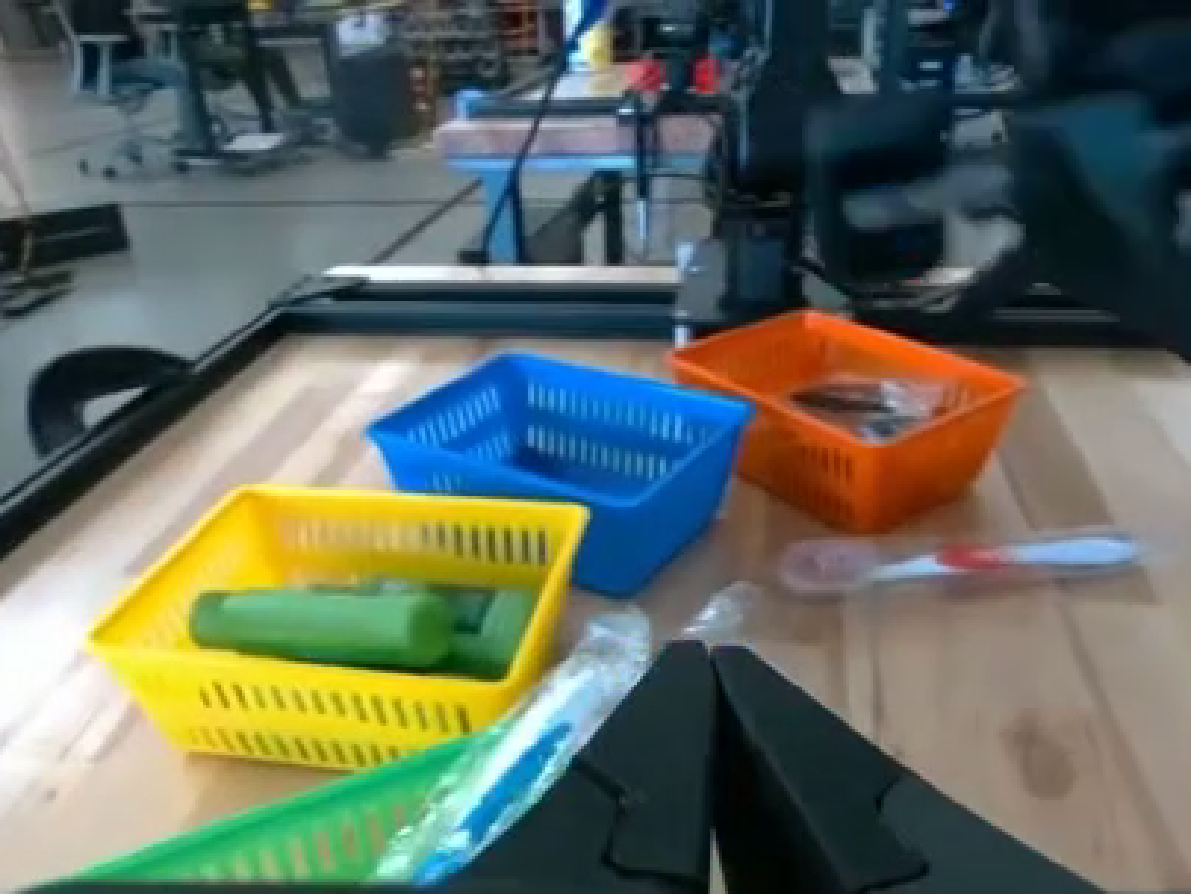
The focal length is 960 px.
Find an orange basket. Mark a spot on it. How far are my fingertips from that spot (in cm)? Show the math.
Where the fingertips would meet: pixel (708, 705), depth ≈ 11.0 cm
Orange basket: pixel (859, 482), depth ≈ 42.3 cm
Ahead = object depth − fingertip depth = 42.3 − 11.0 = 31.3 cm
Right of the fingertips ≈ 9.6 cm
Down from the fingertips ≈ -4.4 cm
Total distance = √(ahead² + right² + down²) = √(31.3² + 9.6² + (-4.4)²) = 33.0 cm
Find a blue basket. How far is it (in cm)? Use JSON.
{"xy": [538, 429], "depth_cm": 50.8}
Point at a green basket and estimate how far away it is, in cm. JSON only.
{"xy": [308, 839], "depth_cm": 24.5}
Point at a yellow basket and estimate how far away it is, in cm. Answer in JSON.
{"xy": [237, 706], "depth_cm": 31.1}
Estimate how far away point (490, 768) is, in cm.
23.0
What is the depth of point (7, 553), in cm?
45.9
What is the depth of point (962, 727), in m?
0.332
